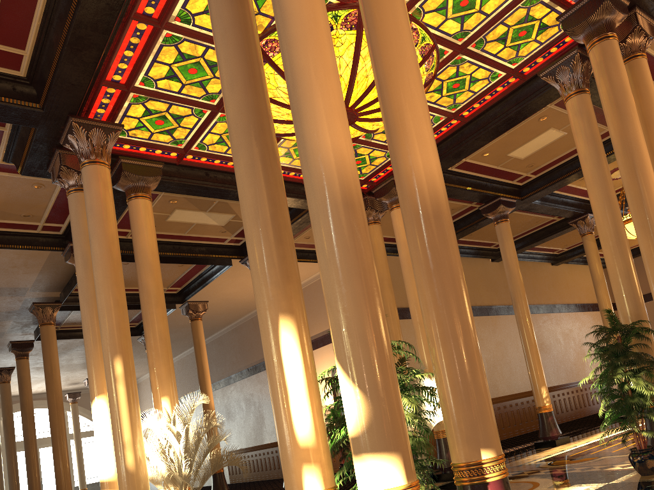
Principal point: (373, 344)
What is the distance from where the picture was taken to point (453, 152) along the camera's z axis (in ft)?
33.8

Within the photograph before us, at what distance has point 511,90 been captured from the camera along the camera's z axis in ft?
29.6

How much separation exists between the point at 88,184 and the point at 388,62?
4980 millimetres

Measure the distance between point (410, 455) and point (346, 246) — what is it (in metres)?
1.29

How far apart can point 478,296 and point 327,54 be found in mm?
15139

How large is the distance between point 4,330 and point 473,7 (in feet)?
54.3

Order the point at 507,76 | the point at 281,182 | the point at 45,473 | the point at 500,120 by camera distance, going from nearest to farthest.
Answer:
the point at 281,182, the point at 507,76, the point at 500,120, the point at 45,473

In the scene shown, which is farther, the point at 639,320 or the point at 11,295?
the point at 11,295

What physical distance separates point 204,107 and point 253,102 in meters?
4.34

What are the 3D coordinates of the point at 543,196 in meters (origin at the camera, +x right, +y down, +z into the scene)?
(4.38, -3.77, 14.22)

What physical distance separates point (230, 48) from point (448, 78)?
5140 millimetres

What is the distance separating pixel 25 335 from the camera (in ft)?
59.7

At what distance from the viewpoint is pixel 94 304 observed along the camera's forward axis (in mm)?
7695

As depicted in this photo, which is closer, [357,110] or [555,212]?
[357,110]

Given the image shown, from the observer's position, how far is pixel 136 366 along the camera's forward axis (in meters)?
27.4

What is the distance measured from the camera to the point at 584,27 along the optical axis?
6942mm

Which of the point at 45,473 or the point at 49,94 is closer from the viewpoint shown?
the point at 49,94

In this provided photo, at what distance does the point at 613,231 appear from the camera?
7.70 m

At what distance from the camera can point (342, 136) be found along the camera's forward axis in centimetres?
344

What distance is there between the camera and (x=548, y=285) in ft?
69.1

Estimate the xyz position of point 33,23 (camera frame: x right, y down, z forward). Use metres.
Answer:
(-3.68, -3.44, 5.97)

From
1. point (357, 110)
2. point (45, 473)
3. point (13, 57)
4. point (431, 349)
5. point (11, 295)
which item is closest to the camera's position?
point (431, 349)

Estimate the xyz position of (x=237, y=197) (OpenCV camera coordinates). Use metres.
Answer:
(-2.53, -2.73, 10.36)
